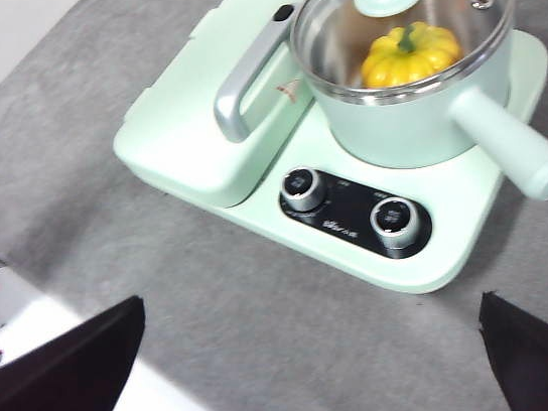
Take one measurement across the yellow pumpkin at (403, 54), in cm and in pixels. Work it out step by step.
Physical span ~ 7.6 cm
Edge pixels: (360, 68), (454, 39)
Span in pixels = sqrt((454 - 360)**2 + (68 - 39)**2) = 98 px
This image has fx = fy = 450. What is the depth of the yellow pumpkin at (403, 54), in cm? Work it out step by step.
Distance from the camera = focal length * physical span / span in pixels = 450 * 7.6 / 98 = 34.9 cm
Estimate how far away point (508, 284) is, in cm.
34.9
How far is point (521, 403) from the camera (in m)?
0.103
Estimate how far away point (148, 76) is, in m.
0.642
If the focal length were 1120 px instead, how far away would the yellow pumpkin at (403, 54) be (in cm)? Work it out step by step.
Distance from the camera = focal length * physical span / span in pixels = 1120 * 7.6 / 98 = 86.9 cm
